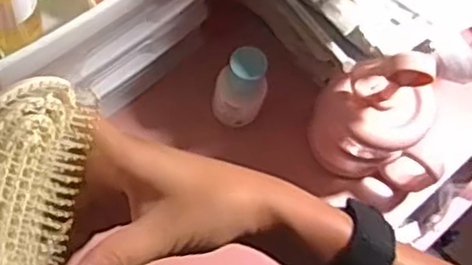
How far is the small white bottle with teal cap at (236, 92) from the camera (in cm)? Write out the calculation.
Edges: (252, 46), (229, 127)
Actual size ≈ 8.7 cm
Apparent size = √((252 - 229)² + (127 - 46)²) = 84 px
Focal length ≈ 650 px
Depth = focal length × actual size / apparent size = 650 × 8.7 / 84 = 67.3 cm
